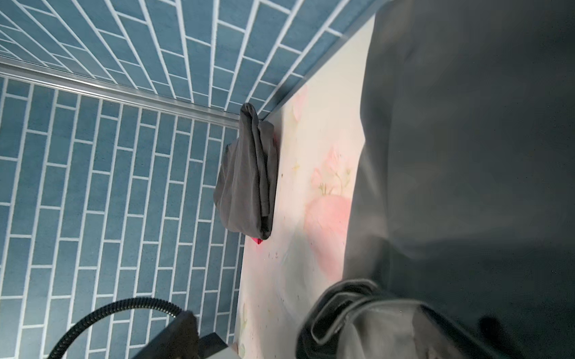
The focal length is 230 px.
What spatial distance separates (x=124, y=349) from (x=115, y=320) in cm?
7.5

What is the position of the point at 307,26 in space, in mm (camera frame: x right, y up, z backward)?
(26, 175, -288)

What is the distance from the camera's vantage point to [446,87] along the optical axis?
0.113 metres

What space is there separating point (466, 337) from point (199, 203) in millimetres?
658

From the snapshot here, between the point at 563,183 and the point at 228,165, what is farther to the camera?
the point at 228,165

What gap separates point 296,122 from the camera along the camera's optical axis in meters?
0.352

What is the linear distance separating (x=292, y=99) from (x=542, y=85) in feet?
1.069

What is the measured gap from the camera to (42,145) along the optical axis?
1.829 feet

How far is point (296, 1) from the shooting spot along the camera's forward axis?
0.254 m

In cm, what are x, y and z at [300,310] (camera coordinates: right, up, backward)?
(1.6, -14.3, -25.9)

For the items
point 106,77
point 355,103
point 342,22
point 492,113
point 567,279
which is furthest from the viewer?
point 106,77

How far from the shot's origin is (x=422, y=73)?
5.00 inches

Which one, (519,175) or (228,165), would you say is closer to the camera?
(519,175)

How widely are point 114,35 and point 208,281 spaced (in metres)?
0.562

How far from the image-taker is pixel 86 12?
1.095 ft

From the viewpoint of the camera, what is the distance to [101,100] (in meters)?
0.594

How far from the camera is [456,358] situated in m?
0.063

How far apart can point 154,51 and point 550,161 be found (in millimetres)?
494

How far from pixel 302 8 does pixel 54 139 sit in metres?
0.635

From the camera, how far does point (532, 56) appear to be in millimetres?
84

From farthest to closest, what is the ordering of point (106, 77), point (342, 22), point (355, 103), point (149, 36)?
1. point (106, 77)
2. point (149, 36)
3. point (342, 22)
4. point (355, 103)

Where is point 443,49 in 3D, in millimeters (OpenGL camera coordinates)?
(81, 63, -117)

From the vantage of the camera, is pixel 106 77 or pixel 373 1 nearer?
pixel 373 1
